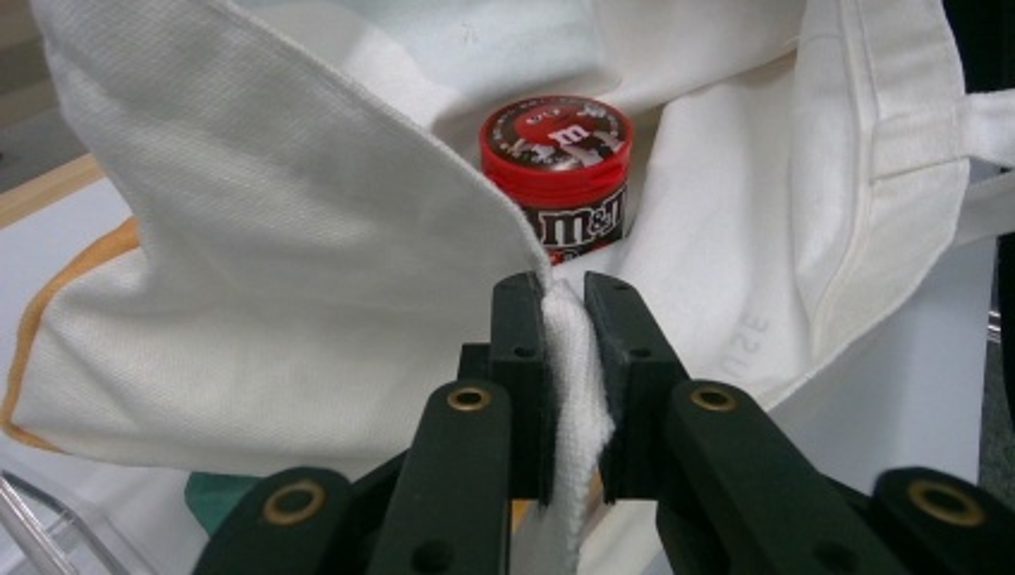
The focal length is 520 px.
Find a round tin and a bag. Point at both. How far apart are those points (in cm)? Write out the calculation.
Round tin: at (554, 137), depth ≈ 21.0 cm
Bag: at (238, 346), depth ≈ 13.8 cm
Offset in the image plane ≈ 11.8 cm
Depth offset = 21.0 - 13.8 = 7.2 cm
Straight-line distance = √(offset in the image plane² + depth offset²) = √(11.8² + 7.2²) = 13.8 cm
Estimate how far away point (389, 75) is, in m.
0.21
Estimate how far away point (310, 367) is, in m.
0.14
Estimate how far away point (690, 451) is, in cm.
6.4
